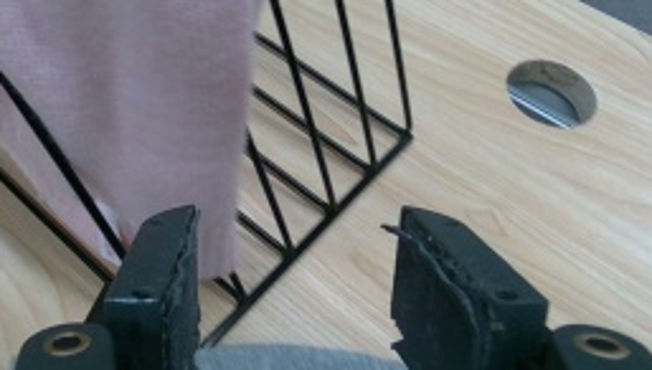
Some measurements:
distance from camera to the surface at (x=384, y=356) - 230mm
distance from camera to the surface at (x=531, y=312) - 72mm
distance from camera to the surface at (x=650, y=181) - 304mm
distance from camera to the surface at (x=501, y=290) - 74mm
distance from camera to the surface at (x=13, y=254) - 226mm
